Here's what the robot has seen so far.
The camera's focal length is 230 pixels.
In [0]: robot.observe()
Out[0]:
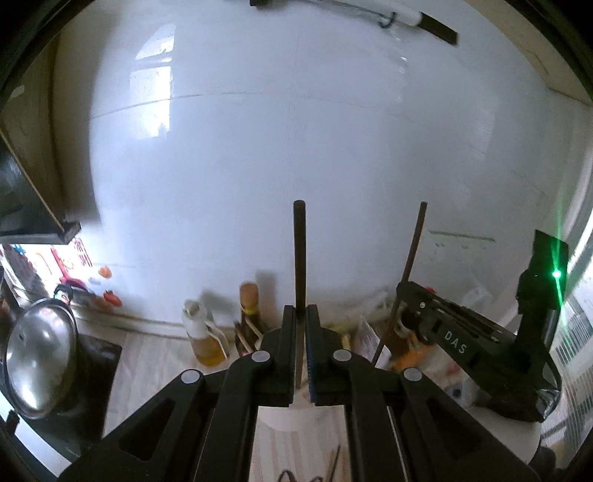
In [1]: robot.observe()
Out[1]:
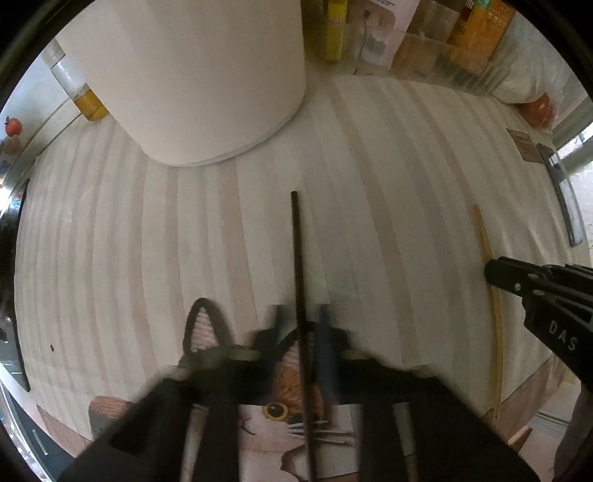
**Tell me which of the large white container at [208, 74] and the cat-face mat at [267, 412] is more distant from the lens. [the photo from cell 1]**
the cat-face mat

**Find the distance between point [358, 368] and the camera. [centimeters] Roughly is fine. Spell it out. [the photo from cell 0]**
seven centimetres

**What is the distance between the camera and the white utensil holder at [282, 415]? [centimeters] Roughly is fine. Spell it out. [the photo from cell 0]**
twenty-nine centimetres

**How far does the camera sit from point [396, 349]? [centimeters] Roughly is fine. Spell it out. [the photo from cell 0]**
forty-two centimetres

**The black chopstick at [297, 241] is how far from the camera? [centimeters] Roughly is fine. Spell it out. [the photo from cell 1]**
fourteen centimetres

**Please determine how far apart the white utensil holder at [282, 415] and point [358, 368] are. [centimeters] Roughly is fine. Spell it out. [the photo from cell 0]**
thirty-one centimetres

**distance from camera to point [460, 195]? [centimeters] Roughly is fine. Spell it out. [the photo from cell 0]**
thirty-three centimetres

